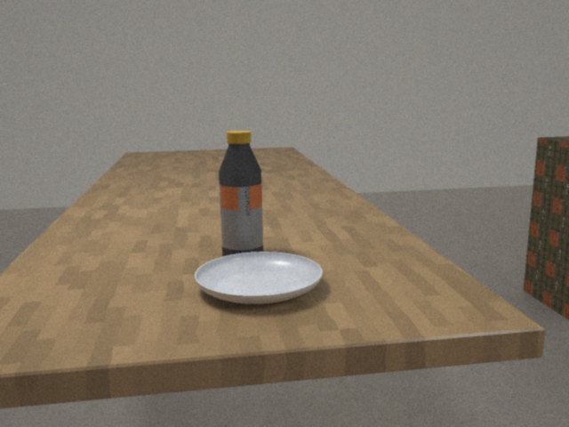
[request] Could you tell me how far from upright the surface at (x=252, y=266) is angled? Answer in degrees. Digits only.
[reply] 64
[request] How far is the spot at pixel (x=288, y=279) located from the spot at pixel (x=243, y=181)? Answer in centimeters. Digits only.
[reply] 13.3
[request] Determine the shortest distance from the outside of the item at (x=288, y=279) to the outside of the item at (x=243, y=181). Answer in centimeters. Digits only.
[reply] 2.4
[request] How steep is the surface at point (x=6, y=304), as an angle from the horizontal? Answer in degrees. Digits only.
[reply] 0
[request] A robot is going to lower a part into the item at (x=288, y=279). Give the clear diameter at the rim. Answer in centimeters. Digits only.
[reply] 13.3
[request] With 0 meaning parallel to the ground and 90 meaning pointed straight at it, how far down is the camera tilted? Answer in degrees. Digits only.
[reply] 14
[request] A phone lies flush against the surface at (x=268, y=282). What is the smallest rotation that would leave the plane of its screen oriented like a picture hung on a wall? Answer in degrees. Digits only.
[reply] 90
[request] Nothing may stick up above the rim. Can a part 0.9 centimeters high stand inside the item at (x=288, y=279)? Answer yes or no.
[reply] Yes.
